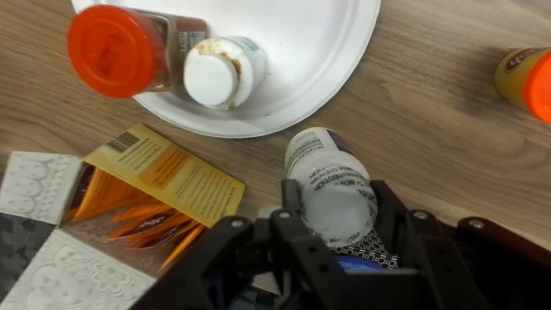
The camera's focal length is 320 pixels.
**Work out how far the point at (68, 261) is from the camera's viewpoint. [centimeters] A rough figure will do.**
Roughly 24 cm from the viewpoint.

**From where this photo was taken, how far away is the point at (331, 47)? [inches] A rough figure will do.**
9 in from the camera.

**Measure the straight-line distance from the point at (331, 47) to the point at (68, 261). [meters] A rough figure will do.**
approx 0.25 m

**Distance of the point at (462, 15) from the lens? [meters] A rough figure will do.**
0.23 m.

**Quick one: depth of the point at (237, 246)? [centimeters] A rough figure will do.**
I'd estimate 11 cm.

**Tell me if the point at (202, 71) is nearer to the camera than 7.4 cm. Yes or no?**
No.

